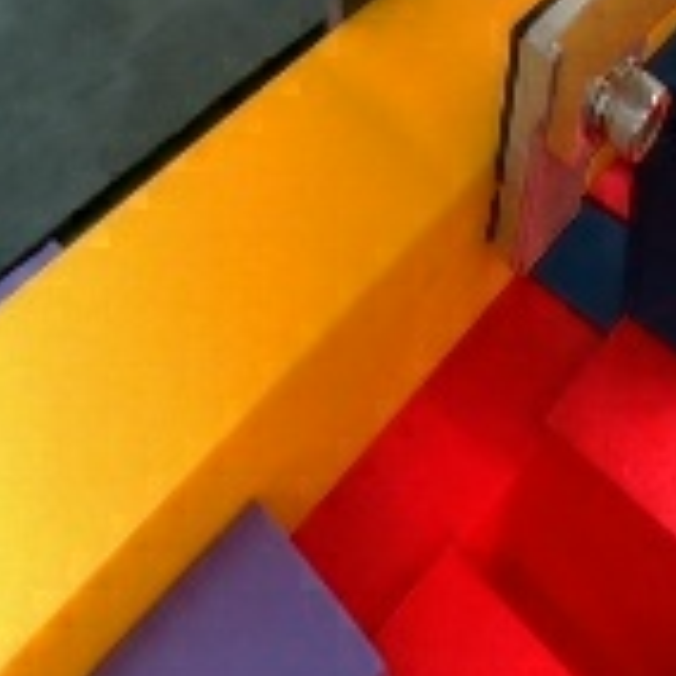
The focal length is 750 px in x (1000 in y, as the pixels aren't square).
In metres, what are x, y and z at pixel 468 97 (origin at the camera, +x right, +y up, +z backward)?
(0.023, 0.031, -0.127)

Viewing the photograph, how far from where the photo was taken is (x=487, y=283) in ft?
0.475

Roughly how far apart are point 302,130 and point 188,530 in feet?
0.168

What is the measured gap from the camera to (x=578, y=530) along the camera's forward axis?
185mm

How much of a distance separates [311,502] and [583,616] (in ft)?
0.328

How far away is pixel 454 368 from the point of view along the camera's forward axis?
7.99 inches

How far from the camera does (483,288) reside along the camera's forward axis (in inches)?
5.66

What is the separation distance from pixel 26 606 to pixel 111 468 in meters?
0.015

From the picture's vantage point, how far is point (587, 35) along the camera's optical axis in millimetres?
103

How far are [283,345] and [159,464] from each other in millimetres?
21

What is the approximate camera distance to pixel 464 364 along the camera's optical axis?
0.203m

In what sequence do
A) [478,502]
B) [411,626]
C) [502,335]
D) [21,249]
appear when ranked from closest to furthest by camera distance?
[411,626], [478,502], [502,335], [21,249]

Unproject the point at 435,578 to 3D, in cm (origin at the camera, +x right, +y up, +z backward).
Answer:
(2.1, -3.9, -16.3)

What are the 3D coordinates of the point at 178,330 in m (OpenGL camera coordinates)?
(-0.022, 0.001, -0.108)

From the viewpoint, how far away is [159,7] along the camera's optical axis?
0.350 meters

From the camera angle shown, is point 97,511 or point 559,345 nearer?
point 97,511

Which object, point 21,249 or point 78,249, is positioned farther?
point 21,249

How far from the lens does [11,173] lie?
1.067 feet

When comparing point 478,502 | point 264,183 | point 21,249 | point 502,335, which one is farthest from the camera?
point 21,249

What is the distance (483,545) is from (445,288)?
0.076 metres

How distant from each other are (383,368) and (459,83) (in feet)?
0.130

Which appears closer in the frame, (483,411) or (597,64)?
(597,64)

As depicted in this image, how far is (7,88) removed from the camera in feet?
1.068
